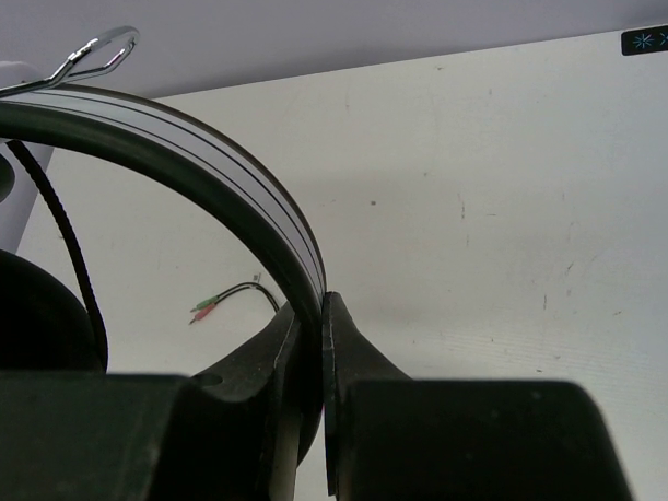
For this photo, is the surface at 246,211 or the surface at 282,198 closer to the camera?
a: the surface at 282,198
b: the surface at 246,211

b: the surface at 246,211

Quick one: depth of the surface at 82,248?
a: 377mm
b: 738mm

b: 738mm

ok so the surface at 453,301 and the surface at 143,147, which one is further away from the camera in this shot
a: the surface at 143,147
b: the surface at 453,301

b: the surface at 453,301

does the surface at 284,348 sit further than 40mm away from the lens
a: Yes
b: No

a: Yes

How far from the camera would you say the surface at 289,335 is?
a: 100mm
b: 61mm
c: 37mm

a: 100mm

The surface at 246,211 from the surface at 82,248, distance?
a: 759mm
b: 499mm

a: 759mm

